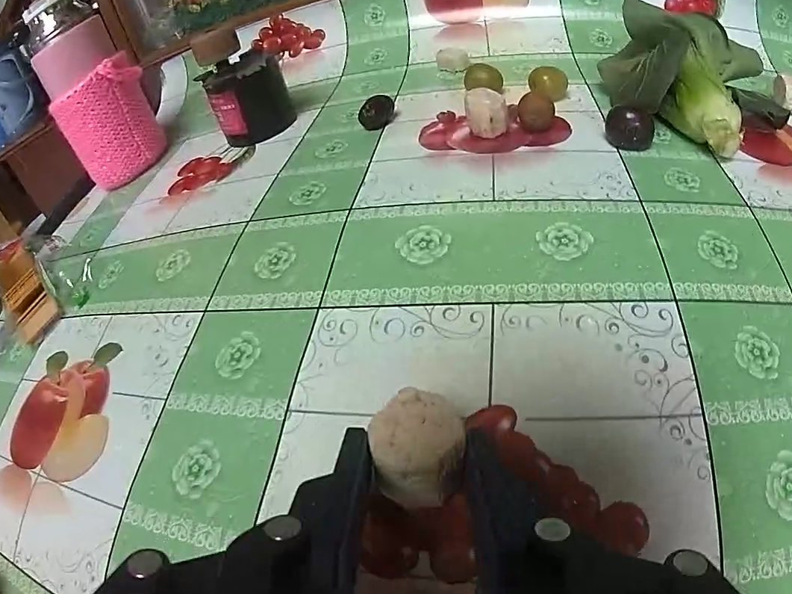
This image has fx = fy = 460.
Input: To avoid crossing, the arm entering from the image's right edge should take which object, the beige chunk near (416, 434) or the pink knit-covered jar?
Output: the beige chunk
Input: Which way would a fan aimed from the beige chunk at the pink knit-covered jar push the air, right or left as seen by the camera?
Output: left
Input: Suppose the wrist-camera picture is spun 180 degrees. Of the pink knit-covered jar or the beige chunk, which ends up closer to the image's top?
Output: the beige chunk
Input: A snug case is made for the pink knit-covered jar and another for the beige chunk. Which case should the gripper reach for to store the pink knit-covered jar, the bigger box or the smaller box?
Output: the bigger box
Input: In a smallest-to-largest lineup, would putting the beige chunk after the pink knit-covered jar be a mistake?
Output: yes
